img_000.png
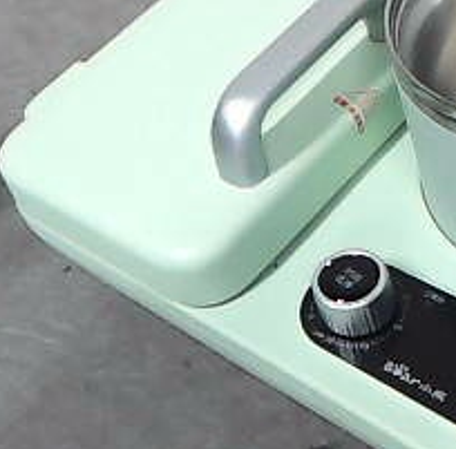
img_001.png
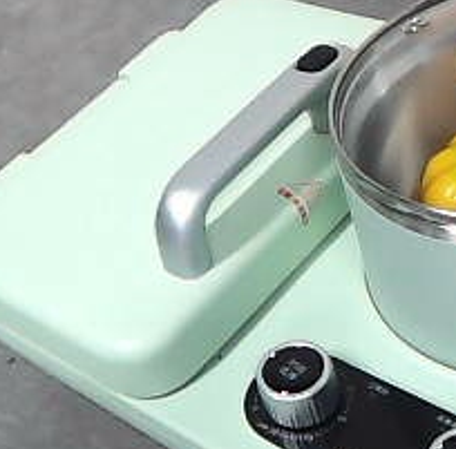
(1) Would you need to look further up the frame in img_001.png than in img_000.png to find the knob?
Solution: No.
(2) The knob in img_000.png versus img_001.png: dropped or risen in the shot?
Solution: Risen.
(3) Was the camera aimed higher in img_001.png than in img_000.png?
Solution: Yes.
